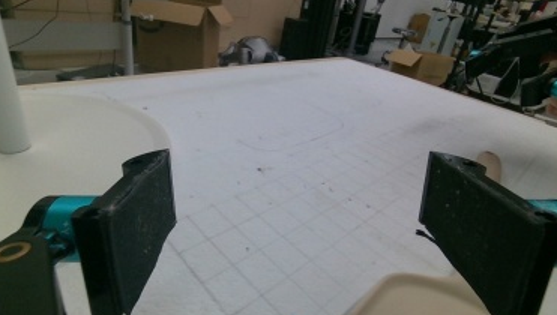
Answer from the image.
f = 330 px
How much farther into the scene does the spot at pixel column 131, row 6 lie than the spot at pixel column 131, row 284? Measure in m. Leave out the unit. 1.92
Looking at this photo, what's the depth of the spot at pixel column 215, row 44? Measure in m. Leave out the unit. 2.41
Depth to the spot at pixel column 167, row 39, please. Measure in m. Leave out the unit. 2.28
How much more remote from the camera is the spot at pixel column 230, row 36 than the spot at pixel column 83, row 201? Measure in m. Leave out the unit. 3.00
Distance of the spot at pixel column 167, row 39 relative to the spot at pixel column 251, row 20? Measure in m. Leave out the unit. 1.16
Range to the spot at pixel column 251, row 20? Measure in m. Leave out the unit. 3.18
